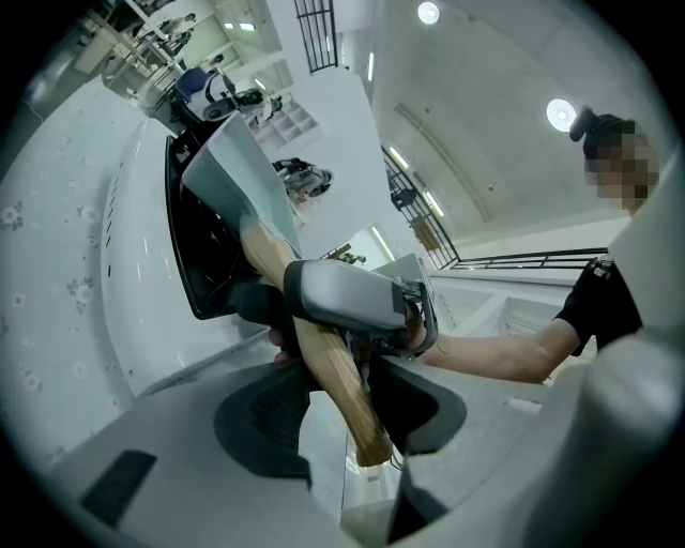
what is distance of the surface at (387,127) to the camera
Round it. 5.5 meters.
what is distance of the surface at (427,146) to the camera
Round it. 4.6 meters.
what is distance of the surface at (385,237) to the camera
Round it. 4.8 meters.
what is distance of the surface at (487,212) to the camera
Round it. 4.2 meters.
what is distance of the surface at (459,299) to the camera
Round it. 2.8 meters.
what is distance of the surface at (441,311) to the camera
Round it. 4.0 meters.
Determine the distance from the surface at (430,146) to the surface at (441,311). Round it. 5.8 meters.
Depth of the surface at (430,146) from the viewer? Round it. 4.5 meters.
